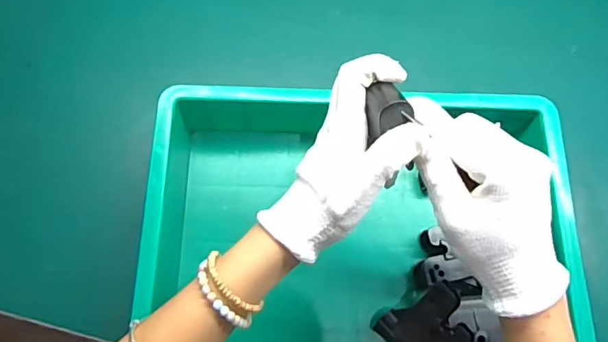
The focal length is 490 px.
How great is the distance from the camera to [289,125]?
18.61 inches

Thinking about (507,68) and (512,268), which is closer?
(512,268)

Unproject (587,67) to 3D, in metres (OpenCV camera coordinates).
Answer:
(0.308, -0.113, 0.546)

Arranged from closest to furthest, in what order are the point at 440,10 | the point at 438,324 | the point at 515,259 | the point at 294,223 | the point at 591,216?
the point at 515,259, the point at 294,223, the point at 438,324, the point at 591,216, the point at 440,10

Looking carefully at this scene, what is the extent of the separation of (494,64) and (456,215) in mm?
303

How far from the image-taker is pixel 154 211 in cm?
39.5

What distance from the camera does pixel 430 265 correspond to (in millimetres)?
444

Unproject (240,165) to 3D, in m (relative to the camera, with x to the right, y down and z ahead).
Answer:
(-0.063, -0.006, 0.482)

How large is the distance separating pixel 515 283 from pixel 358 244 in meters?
0.189

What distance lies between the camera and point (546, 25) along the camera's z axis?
548mm

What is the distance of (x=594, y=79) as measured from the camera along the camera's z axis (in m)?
0.544

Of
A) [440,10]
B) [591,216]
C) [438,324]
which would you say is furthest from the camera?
[440,10]

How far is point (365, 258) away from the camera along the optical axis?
47.2cm

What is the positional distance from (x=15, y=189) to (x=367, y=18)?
1.363 ft

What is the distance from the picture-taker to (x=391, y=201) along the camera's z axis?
0.478 meters

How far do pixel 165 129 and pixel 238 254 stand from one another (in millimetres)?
144

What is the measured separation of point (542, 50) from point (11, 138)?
567mm

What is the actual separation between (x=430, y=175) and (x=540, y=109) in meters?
0.189

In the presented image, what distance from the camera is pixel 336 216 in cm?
30.8

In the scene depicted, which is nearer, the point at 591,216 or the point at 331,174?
the point at 331,174

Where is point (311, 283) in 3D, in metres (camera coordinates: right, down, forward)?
(0.006, 0.102, 0.465)

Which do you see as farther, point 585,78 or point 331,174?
point 585,78

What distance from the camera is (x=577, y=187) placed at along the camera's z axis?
50.5 cm
